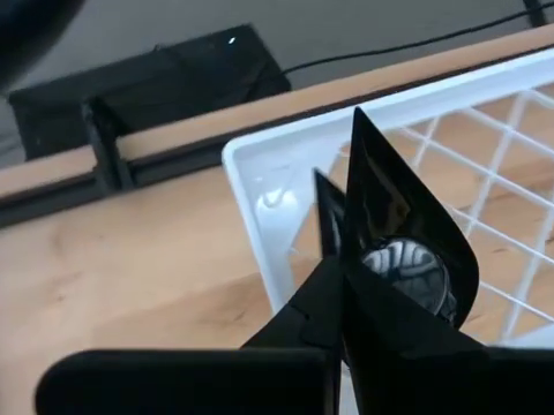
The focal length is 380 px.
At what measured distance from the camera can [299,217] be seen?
0.170 m

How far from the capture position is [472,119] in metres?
0.330

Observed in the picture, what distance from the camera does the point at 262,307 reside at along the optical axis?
11.99 inches

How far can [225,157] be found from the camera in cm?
16.4

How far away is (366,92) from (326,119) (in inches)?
6.98

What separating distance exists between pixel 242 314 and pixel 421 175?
0.195 m

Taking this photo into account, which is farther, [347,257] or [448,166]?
[448,166]

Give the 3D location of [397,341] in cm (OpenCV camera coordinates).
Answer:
(2.0, 2.2, 5.9)

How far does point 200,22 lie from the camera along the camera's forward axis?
1051 mm

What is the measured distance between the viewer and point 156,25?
1.048 metres

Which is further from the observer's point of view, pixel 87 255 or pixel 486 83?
pixel 87 255

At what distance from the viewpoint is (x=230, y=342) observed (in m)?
0.301

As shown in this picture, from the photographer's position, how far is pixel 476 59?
1.079 feet

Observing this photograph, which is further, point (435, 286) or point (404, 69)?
point (404, 69)

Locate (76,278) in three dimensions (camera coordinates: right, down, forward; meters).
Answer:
(-0.158, 0.056, 0.308)

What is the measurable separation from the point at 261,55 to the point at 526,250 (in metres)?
0.573

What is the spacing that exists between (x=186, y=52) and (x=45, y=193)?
0.499m
